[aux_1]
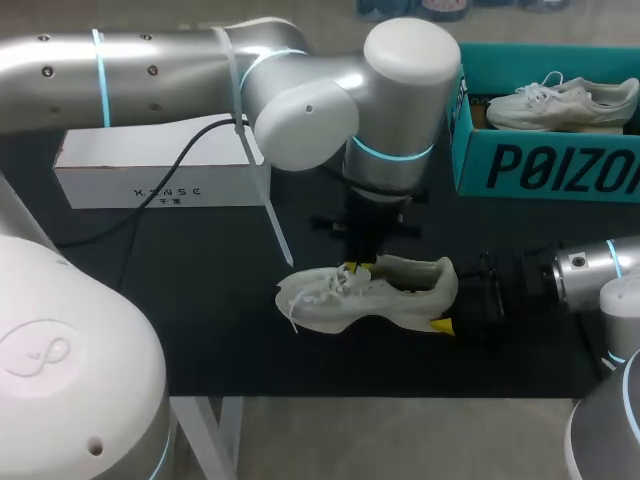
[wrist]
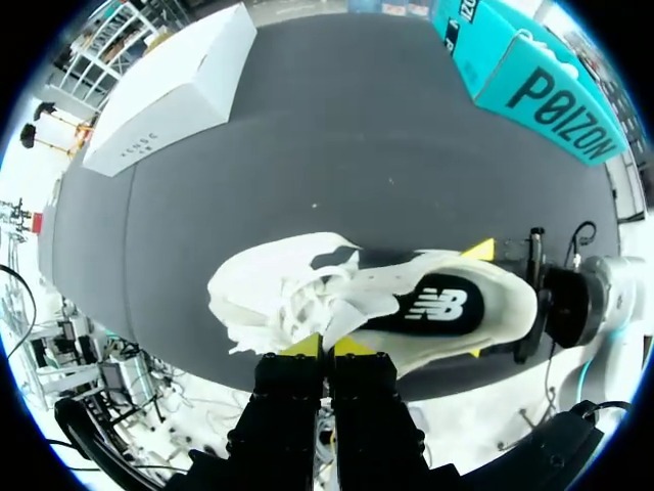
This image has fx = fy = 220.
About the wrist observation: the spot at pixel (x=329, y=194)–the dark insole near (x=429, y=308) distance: 15.5 cm
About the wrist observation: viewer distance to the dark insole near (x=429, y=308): 17.9 cm
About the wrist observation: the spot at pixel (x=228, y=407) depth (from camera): 102.5 cm
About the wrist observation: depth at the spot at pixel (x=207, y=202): 24.7 cm
